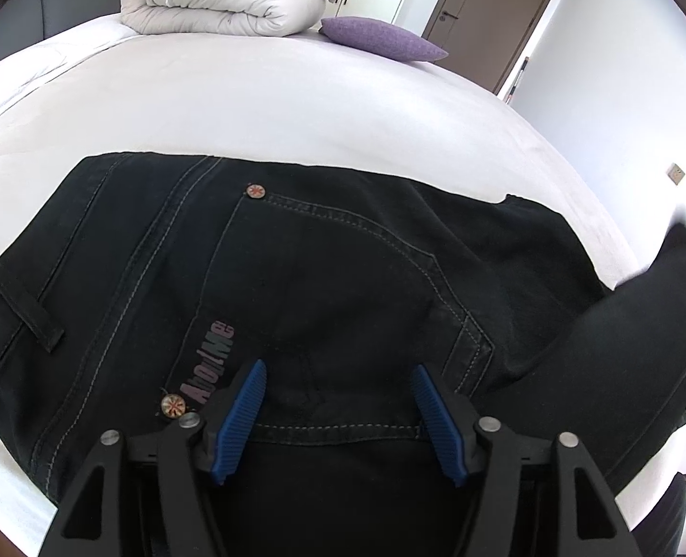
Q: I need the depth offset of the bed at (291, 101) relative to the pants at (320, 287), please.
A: About 0.165 m further away.
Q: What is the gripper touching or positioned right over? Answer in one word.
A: Pants
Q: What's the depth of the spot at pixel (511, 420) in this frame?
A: Somewhere near 0.115 m.
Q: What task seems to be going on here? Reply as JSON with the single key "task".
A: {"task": "folding or arranging black pants on a bed"}
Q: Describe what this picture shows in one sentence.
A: A gripper with blue-padded jaws is over a pair of black pants laid on a white bed, with a purple pillow and rolled-up white bedding in the background.
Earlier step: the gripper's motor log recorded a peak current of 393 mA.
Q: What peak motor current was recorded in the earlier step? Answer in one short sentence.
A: The recorded peak current was 393 mA.
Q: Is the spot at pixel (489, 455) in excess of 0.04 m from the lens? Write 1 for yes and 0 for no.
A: 1
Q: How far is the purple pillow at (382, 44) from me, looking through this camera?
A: Estimated at 0.686 m.
